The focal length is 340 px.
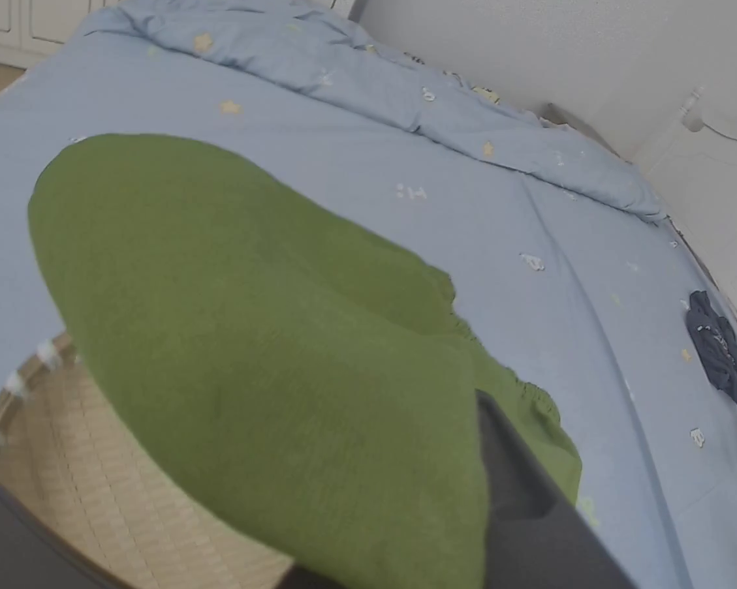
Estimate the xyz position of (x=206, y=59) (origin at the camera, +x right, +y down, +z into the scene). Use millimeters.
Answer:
(-305, -383, 483)

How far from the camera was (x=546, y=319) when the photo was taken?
0.427 m

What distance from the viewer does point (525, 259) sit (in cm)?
49.2

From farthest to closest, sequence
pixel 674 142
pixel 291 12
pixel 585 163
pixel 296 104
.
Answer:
1. pixel 674 142
2. pixel 585 163
3. pixel 291 12
4. pixel 296 104

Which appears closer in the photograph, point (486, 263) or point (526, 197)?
point (486, 263)

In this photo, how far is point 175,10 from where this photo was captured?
0.465m

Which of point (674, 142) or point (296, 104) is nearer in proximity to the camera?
point (296, 104)

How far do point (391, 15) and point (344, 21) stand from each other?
747 millimetres

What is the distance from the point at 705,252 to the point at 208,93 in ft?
5.570

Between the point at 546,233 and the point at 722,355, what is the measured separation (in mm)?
521

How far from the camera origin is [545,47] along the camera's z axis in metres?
1.236

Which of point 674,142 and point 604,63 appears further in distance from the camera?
point 604,63

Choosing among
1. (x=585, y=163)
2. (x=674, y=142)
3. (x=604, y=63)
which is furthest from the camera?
(x=604, y=63)

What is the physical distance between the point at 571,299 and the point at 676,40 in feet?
6.129

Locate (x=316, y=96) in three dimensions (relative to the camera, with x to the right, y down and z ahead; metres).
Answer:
(-0.105, -0.344, 0.539)

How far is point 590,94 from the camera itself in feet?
4.700

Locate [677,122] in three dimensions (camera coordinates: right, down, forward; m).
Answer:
(1.434, -0.744, 1.010)

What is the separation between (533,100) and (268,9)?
5.051ft

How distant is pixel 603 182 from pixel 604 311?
530 millimetres

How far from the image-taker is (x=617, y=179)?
810 millimetres

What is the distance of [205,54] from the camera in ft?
1.562

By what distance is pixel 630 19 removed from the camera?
1022 millimetres

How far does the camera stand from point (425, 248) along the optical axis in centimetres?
42.7
